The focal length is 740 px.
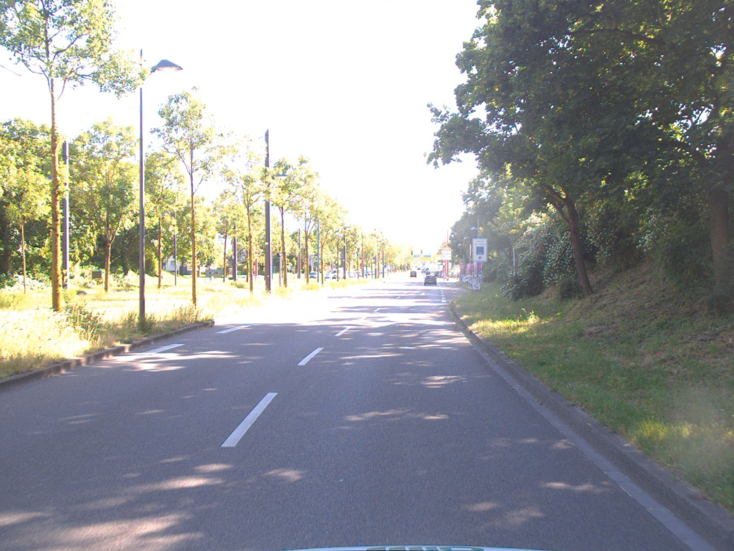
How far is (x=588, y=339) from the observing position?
14.5 metres

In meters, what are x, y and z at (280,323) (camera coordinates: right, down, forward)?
(-2.66, 1.41, 22.72)

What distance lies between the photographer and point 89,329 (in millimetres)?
14931

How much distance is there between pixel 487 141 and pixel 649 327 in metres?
10.5

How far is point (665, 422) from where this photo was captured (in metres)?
6.49

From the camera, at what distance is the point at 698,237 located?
13498 millimetres

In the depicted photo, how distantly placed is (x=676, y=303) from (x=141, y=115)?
42.0 ft

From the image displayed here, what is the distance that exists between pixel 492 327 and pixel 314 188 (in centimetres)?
2615

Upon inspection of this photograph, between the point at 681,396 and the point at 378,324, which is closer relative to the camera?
the point at 681,396

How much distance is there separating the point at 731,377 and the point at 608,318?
31.0 feet

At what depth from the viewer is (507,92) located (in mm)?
14778

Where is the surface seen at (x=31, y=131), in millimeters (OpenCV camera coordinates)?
(-24719, -10112, 55269)

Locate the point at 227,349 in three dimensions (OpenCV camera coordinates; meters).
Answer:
(-2.82, 1.43, 15.09)

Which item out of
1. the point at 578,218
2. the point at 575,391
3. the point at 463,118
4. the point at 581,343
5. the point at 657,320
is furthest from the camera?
the point at 578,218

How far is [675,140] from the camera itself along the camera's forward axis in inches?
537

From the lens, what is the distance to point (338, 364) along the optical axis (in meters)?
12.7

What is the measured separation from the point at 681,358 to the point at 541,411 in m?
2.80

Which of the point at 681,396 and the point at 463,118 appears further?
the point at 463,118

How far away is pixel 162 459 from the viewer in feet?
20.5

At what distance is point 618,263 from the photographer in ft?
85.1

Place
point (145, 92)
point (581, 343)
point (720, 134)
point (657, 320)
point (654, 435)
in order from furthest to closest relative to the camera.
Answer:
1. point (145, 92)
2. point (657, 320)
3. point (581, 343)
4. point (720, 134)
5. point (654, 435)

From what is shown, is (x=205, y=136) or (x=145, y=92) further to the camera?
(x=205, y=136)

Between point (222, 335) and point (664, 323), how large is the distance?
34.0 ft
